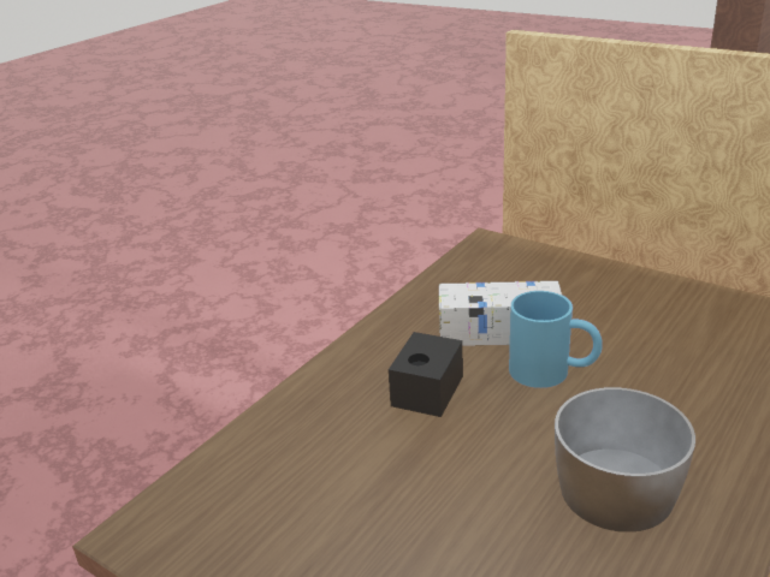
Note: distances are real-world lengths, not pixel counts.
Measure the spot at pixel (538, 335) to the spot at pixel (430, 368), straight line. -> ~12.6 cm.
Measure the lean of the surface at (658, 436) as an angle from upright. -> ~7°.
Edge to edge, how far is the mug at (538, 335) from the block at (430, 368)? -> ~5.5 cm.
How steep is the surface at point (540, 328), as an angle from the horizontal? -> ~89°.
